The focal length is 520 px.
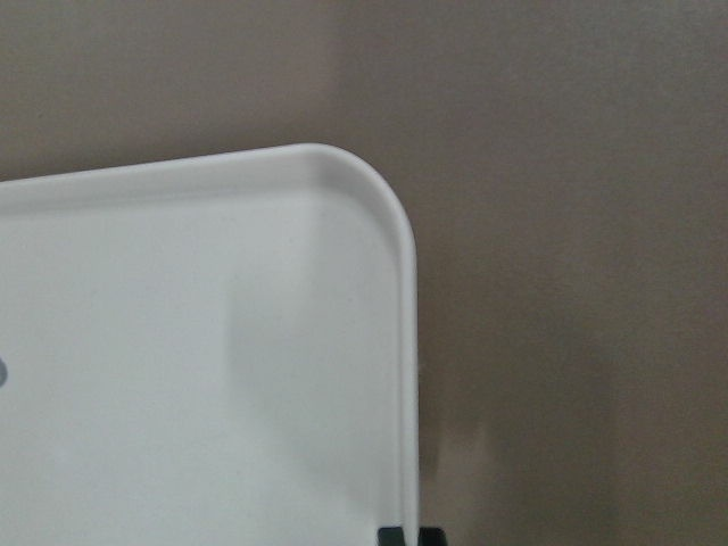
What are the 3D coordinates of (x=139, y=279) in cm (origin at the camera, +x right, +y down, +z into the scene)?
(-8.7, 0.3, 20.2)

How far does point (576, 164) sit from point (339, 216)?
0.081 m

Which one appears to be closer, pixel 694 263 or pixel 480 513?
pixel 694 263

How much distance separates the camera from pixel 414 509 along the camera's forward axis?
155mm

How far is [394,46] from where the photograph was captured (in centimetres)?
19.2

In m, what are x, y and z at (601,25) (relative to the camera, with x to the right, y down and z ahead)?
(0.077, -0.080, 0.170)

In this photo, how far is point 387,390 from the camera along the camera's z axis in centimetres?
17.4

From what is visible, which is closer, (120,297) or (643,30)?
(643,30)

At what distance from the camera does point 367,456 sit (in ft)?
0.568

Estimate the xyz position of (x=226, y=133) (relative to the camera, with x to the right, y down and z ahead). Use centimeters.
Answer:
(-5.6, -5.6, 21.5)

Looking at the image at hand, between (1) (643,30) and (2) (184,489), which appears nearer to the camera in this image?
(1) (643,30)

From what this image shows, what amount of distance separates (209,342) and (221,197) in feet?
0.178

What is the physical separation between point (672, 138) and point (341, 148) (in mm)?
111

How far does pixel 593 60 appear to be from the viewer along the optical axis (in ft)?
0.561

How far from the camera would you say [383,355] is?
0.176m

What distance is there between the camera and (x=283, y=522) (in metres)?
0.181

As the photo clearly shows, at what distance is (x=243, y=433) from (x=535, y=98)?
15.5 centimetres

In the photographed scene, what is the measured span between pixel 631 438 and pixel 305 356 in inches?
4.38

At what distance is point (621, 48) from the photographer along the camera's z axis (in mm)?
168

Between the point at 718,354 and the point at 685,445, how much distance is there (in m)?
0.031

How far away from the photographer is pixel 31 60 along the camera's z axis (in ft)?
0.815
